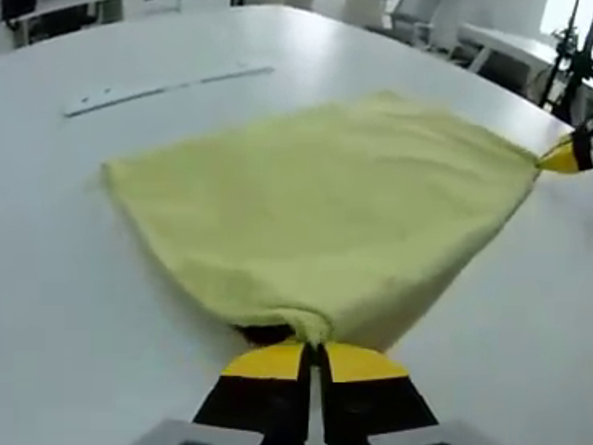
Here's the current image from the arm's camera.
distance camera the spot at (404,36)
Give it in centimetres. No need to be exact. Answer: 269
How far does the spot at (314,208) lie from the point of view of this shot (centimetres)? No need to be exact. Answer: 23
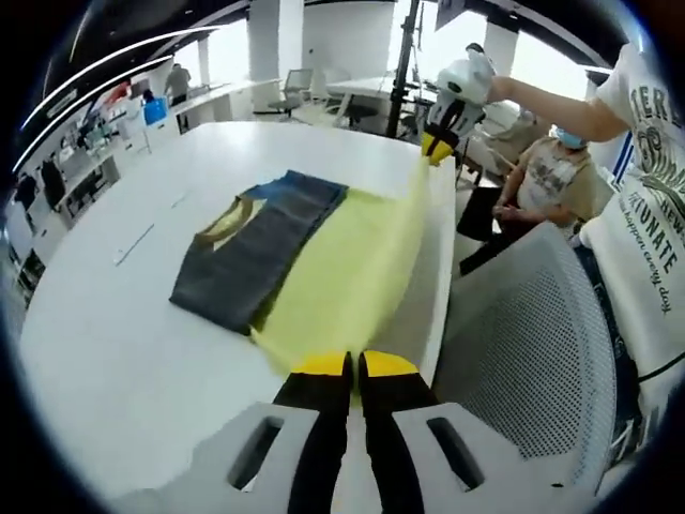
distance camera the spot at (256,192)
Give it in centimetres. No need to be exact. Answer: 41
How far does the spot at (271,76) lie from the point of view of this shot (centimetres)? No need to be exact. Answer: 297
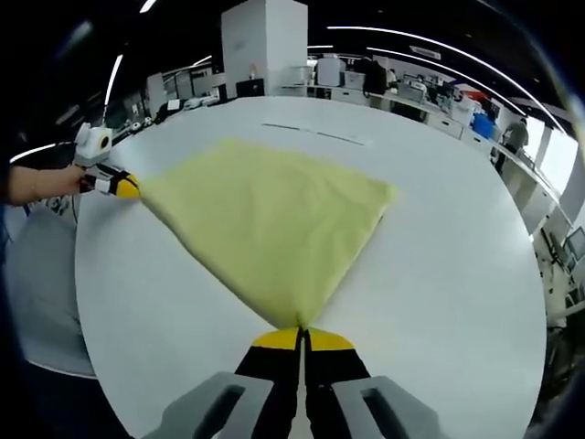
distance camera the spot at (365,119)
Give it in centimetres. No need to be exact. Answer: 55
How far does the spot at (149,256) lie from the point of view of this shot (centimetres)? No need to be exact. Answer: 17
